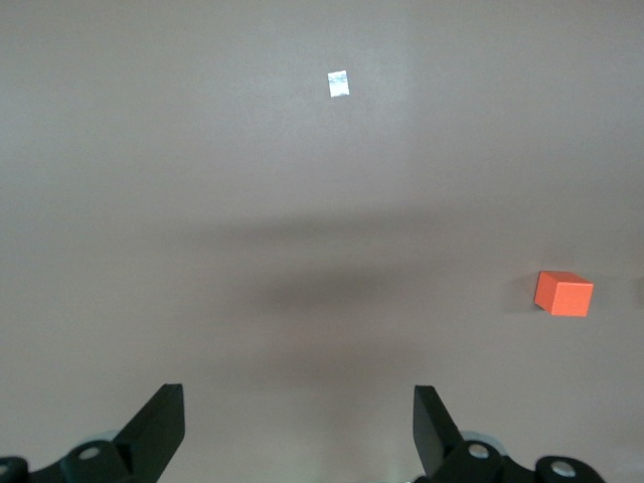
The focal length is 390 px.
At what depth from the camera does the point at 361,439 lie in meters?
0.635

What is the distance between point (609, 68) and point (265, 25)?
44.3 centimetres

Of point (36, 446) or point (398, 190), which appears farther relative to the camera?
point (36, 446)

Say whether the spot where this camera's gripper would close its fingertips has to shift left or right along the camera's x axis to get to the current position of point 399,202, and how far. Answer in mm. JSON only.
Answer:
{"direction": "right", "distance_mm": 114}

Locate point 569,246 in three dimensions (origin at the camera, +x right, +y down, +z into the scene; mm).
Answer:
(350, 0, 556)

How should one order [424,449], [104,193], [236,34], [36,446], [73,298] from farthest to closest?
[36,446] > [73,298] > [104,193] > [236,34] > [424,449]

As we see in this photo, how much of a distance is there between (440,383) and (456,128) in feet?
1.261

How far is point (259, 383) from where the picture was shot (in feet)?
1.999

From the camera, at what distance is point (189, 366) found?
602mm

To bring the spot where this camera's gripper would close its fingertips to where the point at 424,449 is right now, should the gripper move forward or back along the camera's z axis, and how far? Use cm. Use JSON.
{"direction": "back", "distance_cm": 3.4}

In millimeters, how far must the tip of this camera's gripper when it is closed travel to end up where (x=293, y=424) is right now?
517

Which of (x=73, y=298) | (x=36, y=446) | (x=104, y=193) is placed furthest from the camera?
(x=36, y=446)

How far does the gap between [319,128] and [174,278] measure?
298 mm

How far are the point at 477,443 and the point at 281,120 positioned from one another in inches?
18.65

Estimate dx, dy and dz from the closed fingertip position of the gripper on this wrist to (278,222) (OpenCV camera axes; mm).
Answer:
(-55, -94, 383)

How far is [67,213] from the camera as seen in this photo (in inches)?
21.39

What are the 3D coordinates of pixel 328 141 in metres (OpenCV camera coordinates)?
(0.004, -0.139, 0.520)

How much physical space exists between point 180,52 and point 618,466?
92.5 cm

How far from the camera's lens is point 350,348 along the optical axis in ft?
1.949

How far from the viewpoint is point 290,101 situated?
1.665ft

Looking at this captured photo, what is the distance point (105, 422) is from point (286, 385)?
11.98 inches

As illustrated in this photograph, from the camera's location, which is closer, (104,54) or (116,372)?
(104,54)

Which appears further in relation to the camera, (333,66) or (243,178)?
(243,178)

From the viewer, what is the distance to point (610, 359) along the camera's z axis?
0.601 m

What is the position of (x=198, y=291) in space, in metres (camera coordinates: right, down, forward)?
(-0.186, 0.067, 0.572)

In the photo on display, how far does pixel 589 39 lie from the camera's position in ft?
1.604

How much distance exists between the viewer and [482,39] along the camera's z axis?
0.489m
